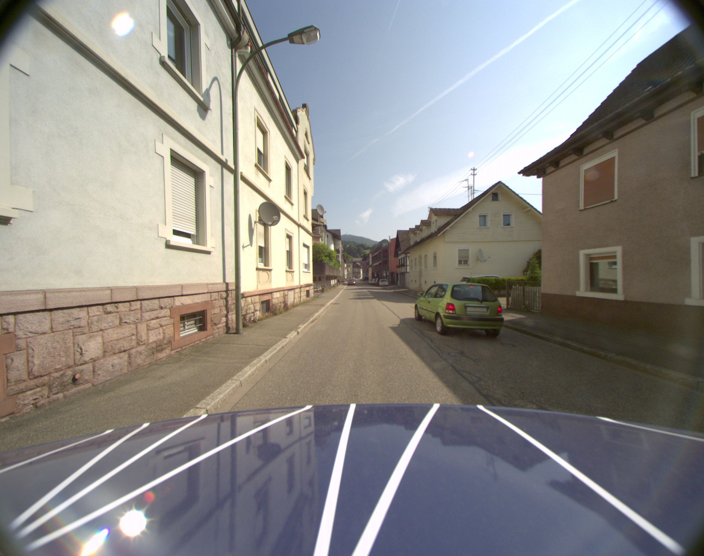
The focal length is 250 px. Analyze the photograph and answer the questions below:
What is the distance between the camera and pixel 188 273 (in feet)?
16.8

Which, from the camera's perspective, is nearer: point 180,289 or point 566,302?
point 180,289

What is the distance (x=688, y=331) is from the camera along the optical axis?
5.38 metres

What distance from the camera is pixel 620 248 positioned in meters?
6.67

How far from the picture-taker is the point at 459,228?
64.6 feet

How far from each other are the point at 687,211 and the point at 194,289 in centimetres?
1071

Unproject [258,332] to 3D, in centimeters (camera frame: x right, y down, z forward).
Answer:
(-279, 155, 732)

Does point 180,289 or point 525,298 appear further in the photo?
point 525,298

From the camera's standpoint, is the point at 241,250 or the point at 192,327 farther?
the point at 241,250

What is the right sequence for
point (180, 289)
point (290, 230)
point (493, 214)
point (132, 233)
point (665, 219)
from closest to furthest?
point (132, 233), point (180, 289), point (665, 219), point (290, 230), point (493, 214)

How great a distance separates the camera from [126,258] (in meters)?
3.78

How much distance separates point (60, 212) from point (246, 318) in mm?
4903

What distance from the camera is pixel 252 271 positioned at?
8.10 m

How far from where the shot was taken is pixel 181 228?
5.19 metres

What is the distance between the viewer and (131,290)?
3861 mm

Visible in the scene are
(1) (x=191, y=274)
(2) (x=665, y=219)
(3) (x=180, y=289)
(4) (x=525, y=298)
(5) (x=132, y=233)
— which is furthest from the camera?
(4) (x=525, y=298)

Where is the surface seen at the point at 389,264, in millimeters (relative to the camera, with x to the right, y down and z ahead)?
(9311, -4044, 63002)

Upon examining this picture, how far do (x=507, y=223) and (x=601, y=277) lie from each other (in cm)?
1576

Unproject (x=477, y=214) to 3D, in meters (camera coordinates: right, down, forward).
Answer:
(9.89, -5.26, 19.66)

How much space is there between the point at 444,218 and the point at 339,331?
17.1 meters

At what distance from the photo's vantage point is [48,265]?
9.34 ft

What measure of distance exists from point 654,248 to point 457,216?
46.5ft

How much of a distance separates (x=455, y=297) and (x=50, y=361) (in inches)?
273
